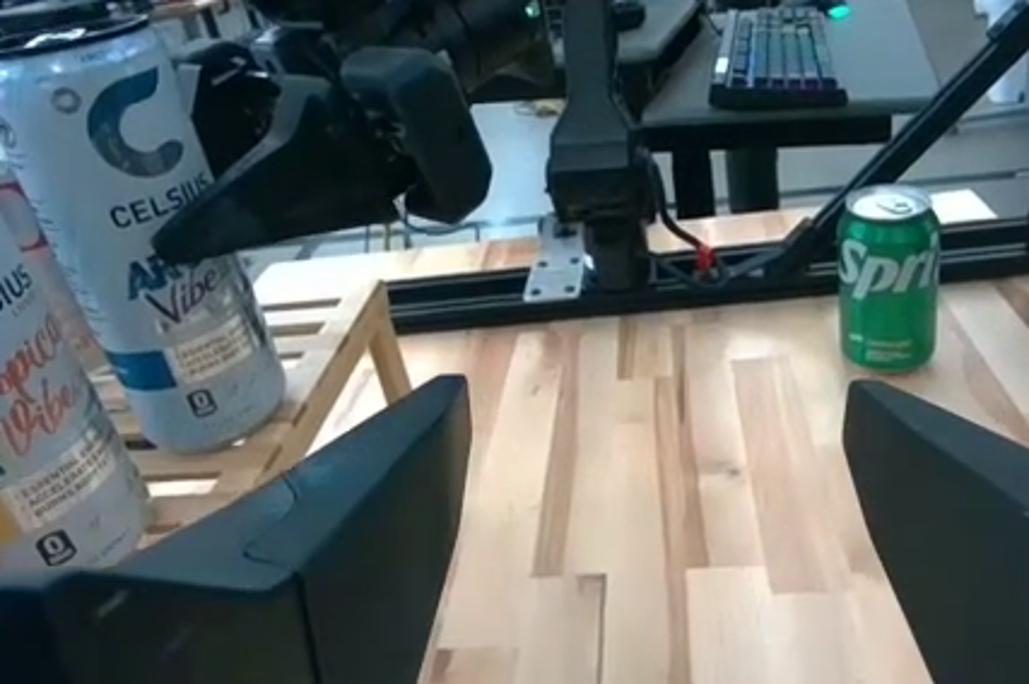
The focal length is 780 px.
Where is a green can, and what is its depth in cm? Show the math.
Position in the image: (888, 230)
Edges: (839, 279), (936, 279)
Size in pixels = 936 - 839 = 97 px
Physical size ~ 6.2 cm
Depth = focal length * physical size / size in pixels = 780 * 6.2 / 97 = 49.9 cm
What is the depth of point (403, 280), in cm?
76.6
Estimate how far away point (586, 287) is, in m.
0.693
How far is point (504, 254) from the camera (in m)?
0.808
